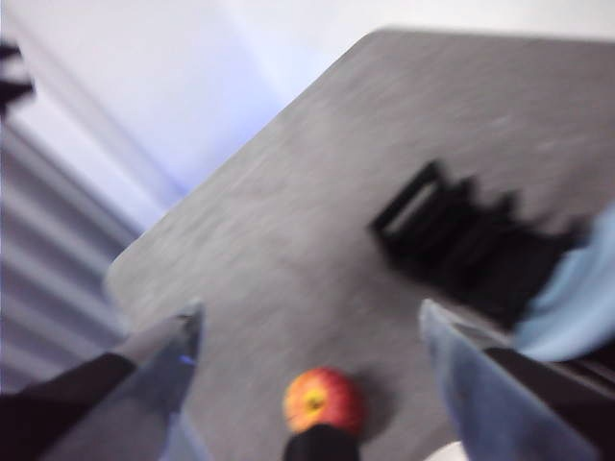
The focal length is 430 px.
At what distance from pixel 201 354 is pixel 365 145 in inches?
15.72

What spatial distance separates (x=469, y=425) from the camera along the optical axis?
0.103m

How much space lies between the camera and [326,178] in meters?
0.688

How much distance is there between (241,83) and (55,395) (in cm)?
140.1

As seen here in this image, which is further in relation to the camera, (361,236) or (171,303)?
(171,303)

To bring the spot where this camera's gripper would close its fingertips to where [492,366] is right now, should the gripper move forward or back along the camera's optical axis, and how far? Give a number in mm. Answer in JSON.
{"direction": "back", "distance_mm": 41}

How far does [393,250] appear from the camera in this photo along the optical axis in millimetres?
500

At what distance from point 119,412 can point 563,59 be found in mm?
734

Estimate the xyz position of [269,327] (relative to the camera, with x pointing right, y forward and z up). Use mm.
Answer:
(-58, 548, -125)

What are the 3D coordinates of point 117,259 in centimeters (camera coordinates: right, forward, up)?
(-35.6, 78.5, -5.5)

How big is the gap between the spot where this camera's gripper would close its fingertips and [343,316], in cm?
39.0

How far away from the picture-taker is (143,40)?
114.2 centimetres

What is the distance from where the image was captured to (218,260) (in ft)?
2.198

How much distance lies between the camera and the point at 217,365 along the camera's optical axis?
54.5 centimetres

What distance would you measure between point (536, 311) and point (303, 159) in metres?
0.485

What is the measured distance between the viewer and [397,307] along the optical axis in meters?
0.491

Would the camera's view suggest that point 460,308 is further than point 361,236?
No

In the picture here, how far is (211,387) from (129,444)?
47.3 cm

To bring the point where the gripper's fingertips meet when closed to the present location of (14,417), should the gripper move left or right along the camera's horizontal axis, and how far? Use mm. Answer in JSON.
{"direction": "left", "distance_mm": 39}

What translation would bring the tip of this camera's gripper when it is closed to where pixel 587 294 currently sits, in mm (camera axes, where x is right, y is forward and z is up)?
(165, 131, -14)

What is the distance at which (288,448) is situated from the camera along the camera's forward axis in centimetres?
16.8

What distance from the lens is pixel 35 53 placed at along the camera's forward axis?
3.306 ft

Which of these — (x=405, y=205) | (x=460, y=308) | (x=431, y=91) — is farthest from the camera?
(x=431, y=91)

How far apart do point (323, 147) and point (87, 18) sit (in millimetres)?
739

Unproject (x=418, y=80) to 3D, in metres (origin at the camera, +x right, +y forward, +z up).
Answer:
(0.178, 0.751, 0.258)

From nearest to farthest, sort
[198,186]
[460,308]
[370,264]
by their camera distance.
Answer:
1. [460,308]
2. [370,264]
3. [198,186]
